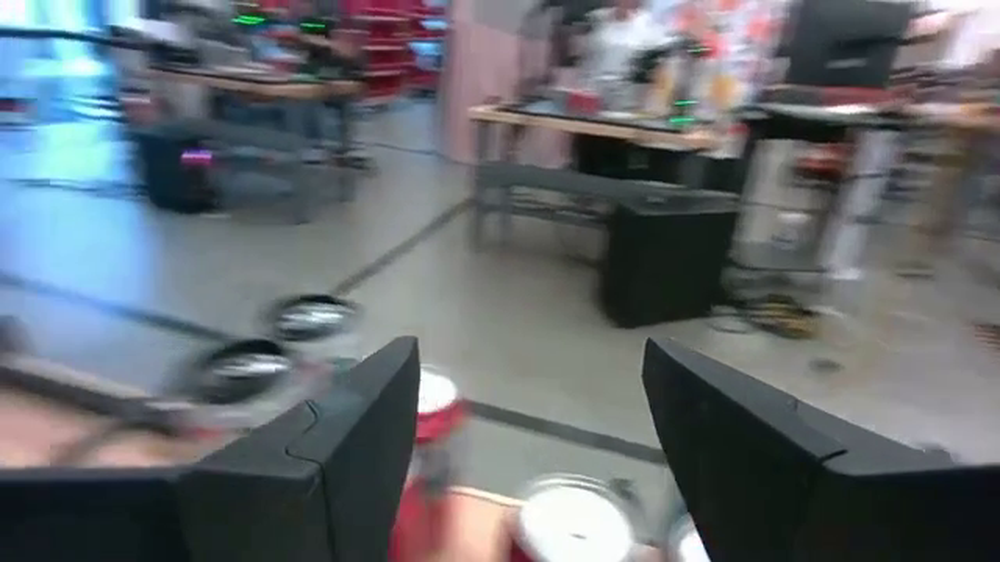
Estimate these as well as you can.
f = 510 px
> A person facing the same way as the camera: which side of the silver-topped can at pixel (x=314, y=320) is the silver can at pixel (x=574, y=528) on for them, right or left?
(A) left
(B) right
B
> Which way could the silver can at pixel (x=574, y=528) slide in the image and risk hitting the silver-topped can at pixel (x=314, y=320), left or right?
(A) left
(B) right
A
